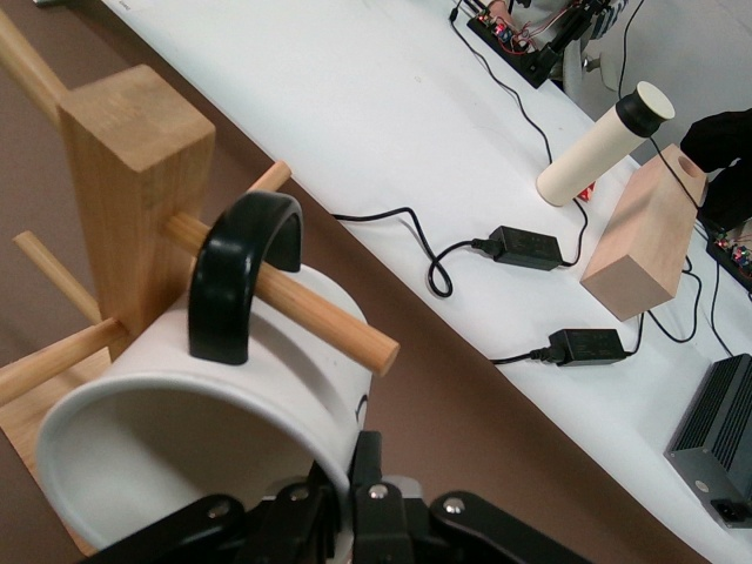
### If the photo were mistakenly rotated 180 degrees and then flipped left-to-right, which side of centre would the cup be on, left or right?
left

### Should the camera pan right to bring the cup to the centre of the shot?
no

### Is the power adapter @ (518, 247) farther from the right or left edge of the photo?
left

